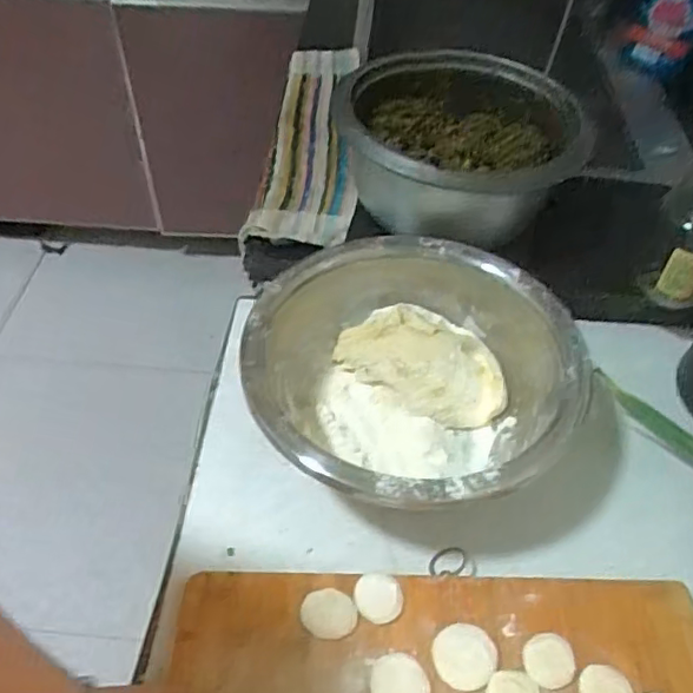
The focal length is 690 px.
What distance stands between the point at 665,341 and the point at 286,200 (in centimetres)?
42.0

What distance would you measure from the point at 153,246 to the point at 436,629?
1530mm

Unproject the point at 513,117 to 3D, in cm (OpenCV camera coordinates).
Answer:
(17.5, -24.1, 72.2)

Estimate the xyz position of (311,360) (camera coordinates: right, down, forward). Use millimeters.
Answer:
(-33, 13, 647)

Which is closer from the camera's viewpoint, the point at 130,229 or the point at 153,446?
the point at 153,446

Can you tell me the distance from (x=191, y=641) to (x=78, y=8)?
1.368 metres

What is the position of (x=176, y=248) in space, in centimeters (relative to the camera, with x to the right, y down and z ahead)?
(-44.9, -26.0, 181.6)

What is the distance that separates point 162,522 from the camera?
143.6 centimetres

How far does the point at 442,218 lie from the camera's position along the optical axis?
0.689 m

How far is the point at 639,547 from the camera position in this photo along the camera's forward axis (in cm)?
55.6

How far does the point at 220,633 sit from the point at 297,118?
60.1cm

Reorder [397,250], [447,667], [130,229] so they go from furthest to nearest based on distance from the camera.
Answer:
[130,229] > [397,250] > [447,667]

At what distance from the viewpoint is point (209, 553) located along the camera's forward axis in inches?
21.52

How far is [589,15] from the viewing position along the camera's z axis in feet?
3.775

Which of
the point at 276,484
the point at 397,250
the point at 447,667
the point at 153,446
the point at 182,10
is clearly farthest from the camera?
the point at 153,446

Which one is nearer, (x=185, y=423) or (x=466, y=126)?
(x=466, y=126)

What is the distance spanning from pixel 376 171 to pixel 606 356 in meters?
0.311

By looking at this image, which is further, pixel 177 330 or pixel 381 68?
pixel 177 330

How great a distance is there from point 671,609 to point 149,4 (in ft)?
4.454

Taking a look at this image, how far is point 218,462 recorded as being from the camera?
59.7 cm

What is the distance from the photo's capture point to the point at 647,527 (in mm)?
560

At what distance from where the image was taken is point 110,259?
68.83 inches

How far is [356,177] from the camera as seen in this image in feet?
2.375
